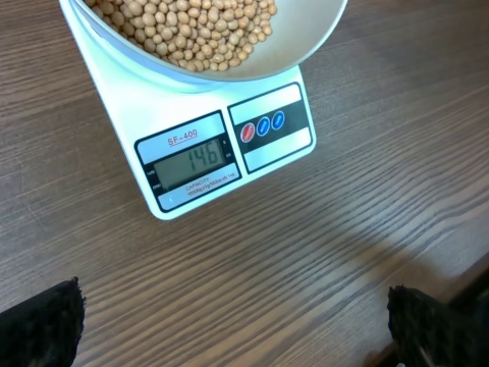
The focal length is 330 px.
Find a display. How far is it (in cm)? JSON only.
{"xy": [183, 167], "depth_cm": 23.9}
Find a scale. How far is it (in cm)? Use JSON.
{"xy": [210, 134], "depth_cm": 24.3}
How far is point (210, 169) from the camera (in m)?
0.25
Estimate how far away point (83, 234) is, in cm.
23.0
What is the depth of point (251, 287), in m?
0.29
